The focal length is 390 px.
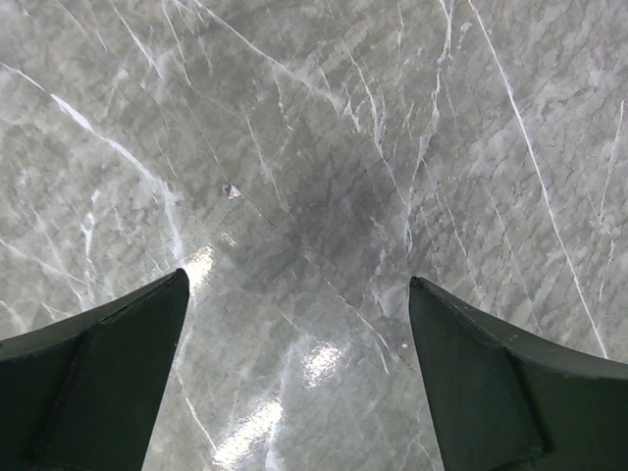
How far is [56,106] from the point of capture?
242 millimetres

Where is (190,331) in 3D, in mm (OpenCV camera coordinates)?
(-81, 62, 253)

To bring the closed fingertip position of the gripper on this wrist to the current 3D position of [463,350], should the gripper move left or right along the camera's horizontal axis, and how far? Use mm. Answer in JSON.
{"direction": "right", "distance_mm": 44}

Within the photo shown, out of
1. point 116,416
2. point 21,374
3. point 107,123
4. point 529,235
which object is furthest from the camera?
point 529,235

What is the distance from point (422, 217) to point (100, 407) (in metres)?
0.227

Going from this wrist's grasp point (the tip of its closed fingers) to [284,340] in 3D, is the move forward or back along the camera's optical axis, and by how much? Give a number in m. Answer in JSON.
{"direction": "forward", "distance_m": 0.111}

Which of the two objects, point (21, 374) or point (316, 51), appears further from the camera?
point (316, 51)

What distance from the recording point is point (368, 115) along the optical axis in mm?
265

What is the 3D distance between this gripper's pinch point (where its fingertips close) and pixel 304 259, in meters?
0.112

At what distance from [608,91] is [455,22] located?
129 mm

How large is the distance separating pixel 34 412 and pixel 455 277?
25.5cm

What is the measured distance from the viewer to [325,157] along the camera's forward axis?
262 millimetres

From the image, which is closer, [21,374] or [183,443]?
[21,374]

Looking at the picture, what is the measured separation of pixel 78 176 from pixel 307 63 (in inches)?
6.60

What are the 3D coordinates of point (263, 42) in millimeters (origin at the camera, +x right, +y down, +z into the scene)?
(-33, -131, 256)

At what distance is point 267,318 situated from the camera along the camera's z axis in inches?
10.19

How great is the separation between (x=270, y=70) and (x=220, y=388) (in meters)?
0.216

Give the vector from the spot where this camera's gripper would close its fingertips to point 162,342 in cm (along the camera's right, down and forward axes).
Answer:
(-4.3, 1.7, -2.4)

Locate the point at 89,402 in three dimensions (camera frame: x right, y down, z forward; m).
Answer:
(-0.050, 0.037, 0.086)

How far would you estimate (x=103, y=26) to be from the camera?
0.801 ft

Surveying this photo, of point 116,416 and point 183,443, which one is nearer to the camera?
point 116,416

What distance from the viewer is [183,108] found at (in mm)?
251

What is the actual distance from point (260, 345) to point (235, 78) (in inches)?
7.05

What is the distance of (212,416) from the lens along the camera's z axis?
0.839 feet

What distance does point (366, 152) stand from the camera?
0.265m

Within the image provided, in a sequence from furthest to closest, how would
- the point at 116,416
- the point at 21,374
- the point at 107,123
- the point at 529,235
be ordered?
the point at 529,235, the point at 107,123, the point at 116,416, the point at 21,374

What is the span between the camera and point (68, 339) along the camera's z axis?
0.082 metres
